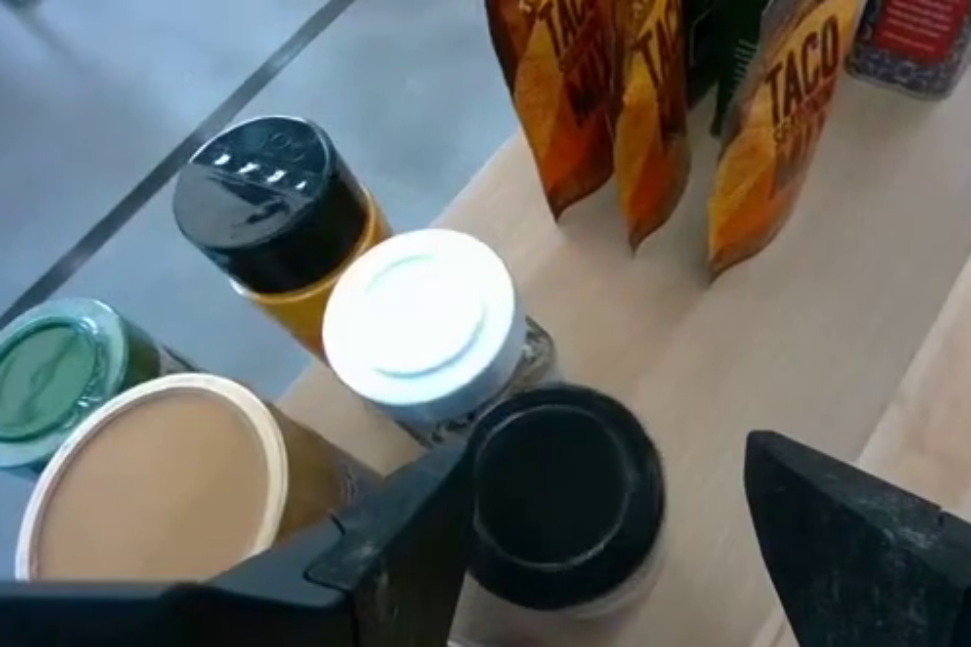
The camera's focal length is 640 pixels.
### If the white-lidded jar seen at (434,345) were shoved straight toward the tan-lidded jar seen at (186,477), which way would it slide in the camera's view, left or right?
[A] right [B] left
B

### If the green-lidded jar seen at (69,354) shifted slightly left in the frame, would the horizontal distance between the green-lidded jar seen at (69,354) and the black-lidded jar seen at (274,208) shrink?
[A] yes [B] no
B

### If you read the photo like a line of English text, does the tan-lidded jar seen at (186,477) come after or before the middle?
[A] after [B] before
B

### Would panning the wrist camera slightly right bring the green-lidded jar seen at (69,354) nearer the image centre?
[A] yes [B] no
B

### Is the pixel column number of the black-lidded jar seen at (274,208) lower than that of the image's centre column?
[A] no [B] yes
B

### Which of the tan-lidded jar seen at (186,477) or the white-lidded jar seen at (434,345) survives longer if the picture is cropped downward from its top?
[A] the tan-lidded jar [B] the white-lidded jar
A

